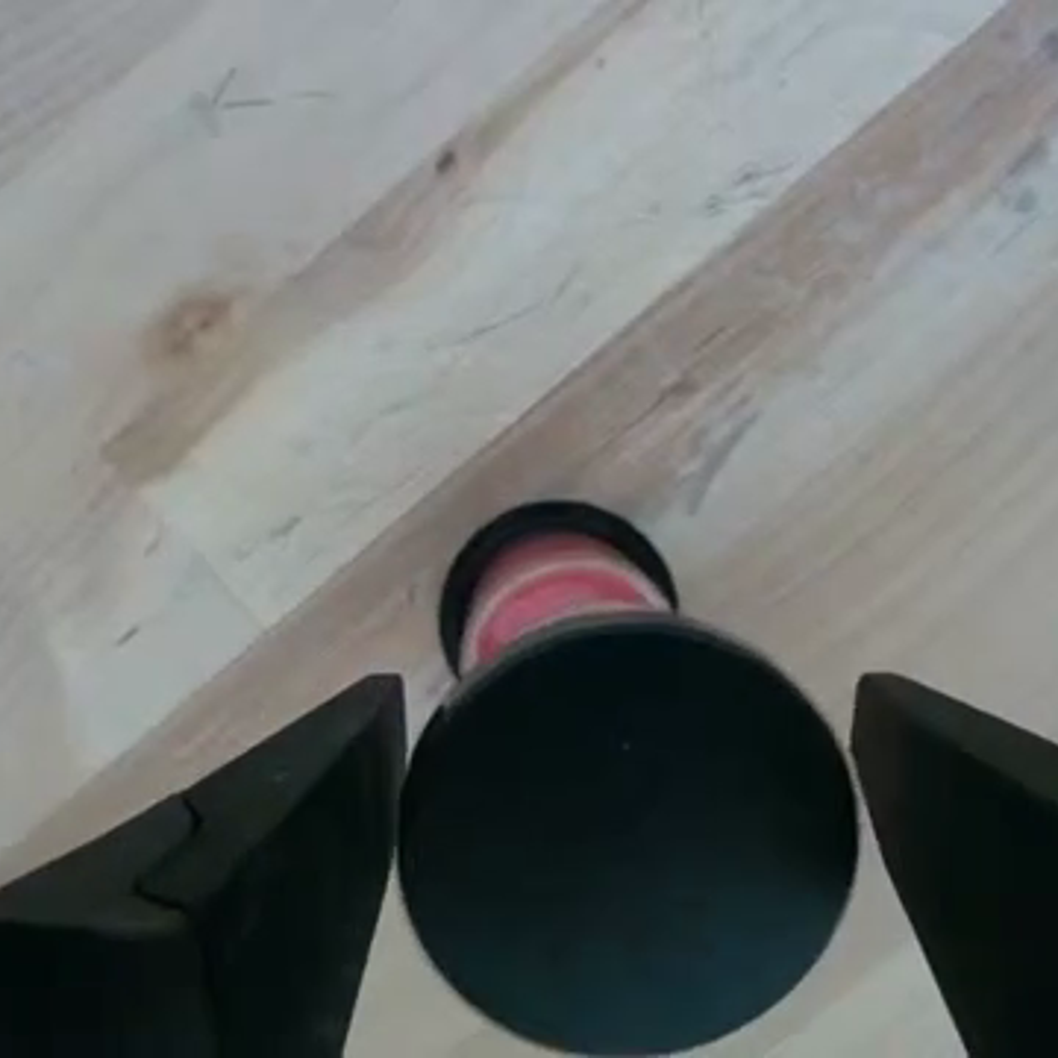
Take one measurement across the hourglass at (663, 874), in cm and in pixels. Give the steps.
Real size ≈ 4.9 cm
Edges: (462, 677), (783, 992)
Size in the image = √((783 - 462)² + (992 - 677)²) = 450 px
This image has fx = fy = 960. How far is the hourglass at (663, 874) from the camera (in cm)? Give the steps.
Depth = focal length × real size / size in the image = 960 × 4.9 / 450 = 10.5 cm
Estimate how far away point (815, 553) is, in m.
0.190
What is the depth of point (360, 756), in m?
0.087
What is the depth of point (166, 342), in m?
0.179
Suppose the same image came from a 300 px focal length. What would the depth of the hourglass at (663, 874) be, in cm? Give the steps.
Depth = focal length × real size / size in the image = 300 × 4.9 / 450 = 3.3 cm
